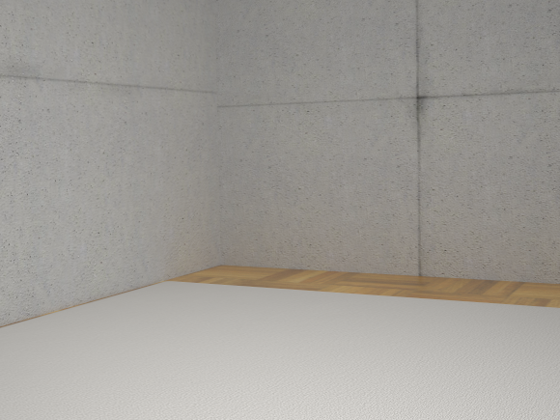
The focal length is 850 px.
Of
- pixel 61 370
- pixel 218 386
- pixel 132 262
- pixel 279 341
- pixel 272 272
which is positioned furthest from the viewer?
pixel 272 272

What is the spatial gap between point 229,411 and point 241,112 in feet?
10.8

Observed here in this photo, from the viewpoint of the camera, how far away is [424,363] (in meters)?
3.25

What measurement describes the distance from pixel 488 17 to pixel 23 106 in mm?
2686

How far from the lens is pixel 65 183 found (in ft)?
14.4

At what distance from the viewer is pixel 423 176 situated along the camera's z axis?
5.24 metres

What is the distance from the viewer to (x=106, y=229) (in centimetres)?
472

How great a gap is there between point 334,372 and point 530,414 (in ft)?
2.45

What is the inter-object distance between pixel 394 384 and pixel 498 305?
5.05ft

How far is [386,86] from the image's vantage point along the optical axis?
17.4 ft

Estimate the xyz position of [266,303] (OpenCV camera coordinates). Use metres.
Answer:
(-0.07, 0.49, 4.47)

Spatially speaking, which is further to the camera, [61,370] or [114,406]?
[61,370]

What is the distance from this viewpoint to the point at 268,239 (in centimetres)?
573

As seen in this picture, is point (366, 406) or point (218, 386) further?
point (218, 386)

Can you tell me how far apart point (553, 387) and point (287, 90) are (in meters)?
3.11

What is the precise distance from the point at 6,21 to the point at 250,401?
2266mm

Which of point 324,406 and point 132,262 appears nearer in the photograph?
point 324,406

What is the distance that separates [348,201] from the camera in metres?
5.46

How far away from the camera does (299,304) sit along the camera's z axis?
4433 mm

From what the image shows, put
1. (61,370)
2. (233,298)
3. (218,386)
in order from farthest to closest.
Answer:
(233,298), (61,370), (218,386)

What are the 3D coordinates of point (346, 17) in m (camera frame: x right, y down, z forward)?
(0.41, -1.21, 5.37)

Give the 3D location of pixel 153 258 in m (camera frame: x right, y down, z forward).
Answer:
(-0.77, 0.29, 5.14)

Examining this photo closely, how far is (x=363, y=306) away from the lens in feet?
14.3
